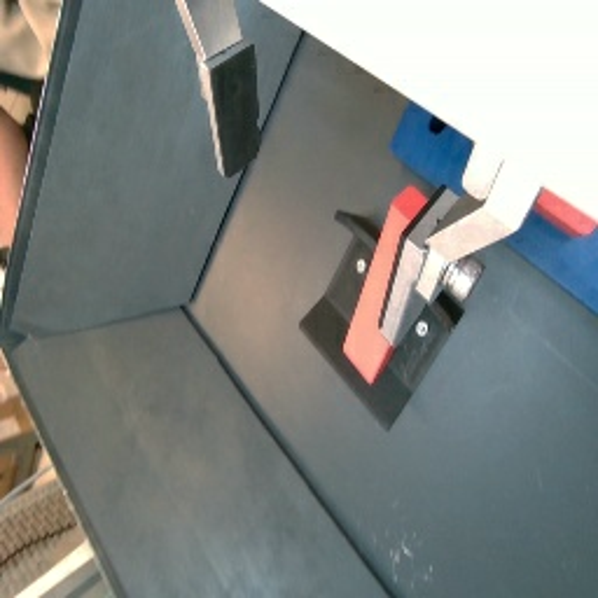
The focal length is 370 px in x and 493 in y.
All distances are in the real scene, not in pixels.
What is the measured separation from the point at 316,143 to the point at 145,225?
0.226 m

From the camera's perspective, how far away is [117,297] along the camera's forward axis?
0.492m

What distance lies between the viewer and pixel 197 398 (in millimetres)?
464

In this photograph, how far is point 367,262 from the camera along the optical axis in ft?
1.227

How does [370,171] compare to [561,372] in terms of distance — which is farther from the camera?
[370,171]

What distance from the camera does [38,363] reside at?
1.582ft

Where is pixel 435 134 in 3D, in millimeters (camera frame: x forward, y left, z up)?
(302, -119, 103)

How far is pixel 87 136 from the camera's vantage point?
0.410 meters

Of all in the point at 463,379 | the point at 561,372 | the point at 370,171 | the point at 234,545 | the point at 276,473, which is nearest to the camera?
the point at 561,372

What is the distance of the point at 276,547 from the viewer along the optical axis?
0.399 m

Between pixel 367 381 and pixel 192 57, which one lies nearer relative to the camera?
pixel 367 381

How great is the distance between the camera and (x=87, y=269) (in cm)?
47.1

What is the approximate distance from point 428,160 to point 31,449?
2.007 metres

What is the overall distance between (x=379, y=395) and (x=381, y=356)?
0.044 m

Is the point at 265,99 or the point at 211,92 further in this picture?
the point at 265,99

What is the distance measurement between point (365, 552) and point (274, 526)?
0.339 ft

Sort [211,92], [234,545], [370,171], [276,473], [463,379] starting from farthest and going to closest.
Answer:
[276,473]
[234,545]
[370,171]
[463,379]
[211,92]

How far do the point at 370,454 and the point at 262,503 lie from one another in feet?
0.428

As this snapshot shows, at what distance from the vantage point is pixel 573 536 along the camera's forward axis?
0.307 meters

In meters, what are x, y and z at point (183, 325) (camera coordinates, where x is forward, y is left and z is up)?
(0.505, 0.151, -0.028)

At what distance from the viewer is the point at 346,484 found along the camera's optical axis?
41.0cm

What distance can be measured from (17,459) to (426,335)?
78.37 inches

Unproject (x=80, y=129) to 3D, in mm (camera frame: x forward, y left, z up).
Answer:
(406, 238, 143)
